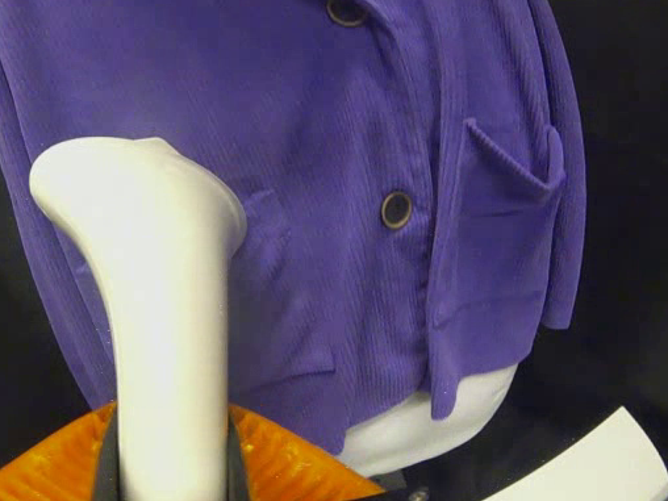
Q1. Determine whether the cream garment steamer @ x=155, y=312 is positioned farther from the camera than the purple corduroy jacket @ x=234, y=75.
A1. no

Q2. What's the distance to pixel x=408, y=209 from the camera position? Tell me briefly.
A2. 0.251 m or so.

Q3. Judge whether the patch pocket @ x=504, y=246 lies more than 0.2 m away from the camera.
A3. yes

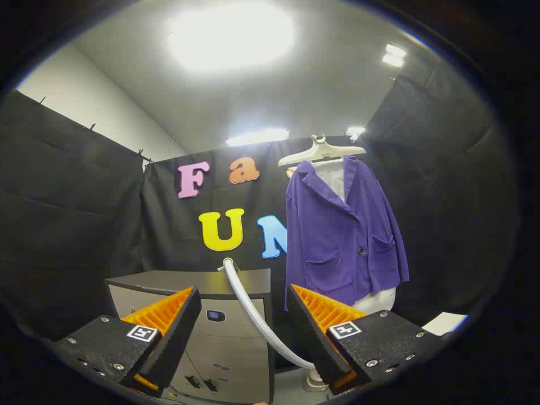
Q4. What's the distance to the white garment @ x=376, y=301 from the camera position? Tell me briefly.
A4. 0.451 m or so.

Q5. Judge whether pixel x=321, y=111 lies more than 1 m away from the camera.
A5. yes

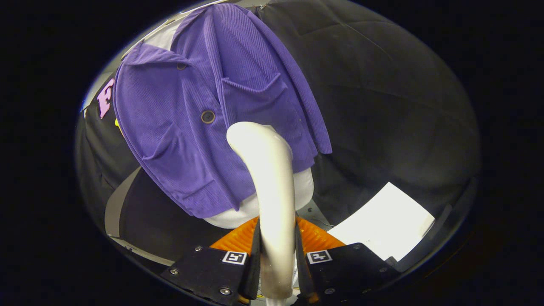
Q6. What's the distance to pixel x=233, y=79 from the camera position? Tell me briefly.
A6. 0.168 m or so.

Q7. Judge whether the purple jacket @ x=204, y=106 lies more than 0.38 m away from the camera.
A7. no

